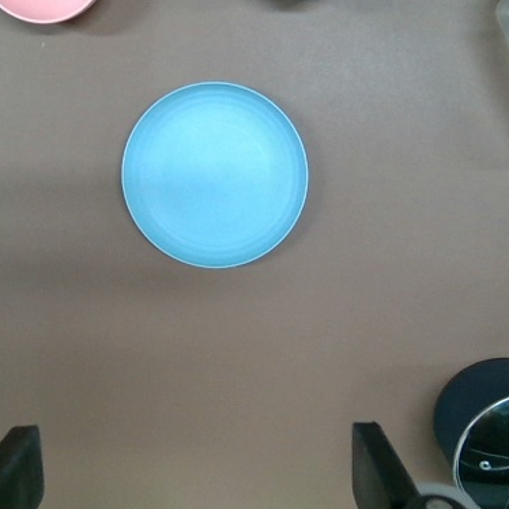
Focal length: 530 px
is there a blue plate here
Yes.

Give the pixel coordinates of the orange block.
I'd need a view that shows the orange block, and this one doesn't.

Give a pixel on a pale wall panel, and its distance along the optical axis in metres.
The camera can't see the pale wall panel from here.

